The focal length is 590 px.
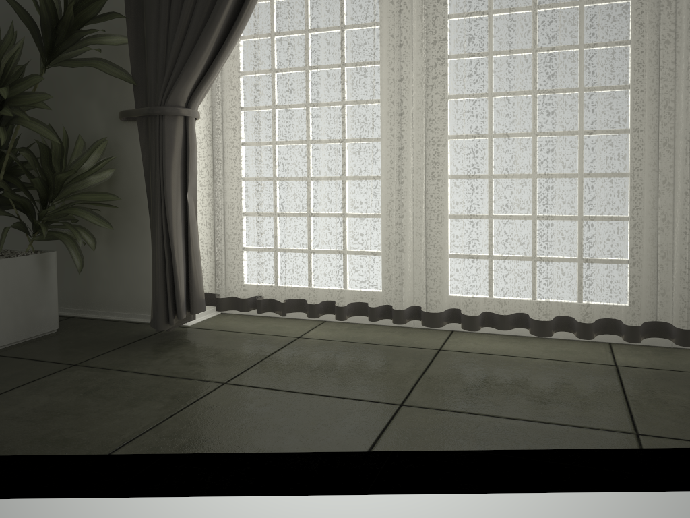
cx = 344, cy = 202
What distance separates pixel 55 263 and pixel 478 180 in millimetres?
1832

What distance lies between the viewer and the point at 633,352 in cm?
221

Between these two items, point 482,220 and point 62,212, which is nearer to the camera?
point 482,220

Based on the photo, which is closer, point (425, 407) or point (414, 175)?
point (425, 407)

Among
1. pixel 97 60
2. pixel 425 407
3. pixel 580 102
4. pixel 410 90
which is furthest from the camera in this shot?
pixel 97 60

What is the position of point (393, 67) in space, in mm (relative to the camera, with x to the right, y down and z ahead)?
(189, -524, 2302)

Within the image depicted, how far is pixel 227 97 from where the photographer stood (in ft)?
8.26

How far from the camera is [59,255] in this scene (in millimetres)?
2950

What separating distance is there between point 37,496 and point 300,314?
57.7 inches

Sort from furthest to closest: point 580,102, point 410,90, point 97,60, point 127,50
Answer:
point 127,50, point 97,60, point 410,90, point 580,102

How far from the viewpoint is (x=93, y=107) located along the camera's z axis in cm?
284

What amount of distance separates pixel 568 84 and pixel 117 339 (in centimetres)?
202

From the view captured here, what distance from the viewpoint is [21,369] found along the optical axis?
6.82 feet

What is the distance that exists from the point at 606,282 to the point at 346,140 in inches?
42.4

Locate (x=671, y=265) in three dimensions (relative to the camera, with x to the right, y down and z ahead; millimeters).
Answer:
(1103, 212, 2010)

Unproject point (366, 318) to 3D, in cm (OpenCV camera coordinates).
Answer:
(10, 52, 267)

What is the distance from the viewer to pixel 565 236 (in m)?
2.13

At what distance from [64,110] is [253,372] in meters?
1.72

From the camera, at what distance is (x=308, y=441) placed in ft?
4.88

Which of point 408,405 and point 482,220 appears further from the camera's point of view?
point 482,220

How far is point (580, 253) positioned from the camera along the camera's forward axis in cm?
204

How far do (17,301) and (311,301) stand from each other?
1.19 meters

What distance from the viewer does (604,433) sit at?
1.52 metres
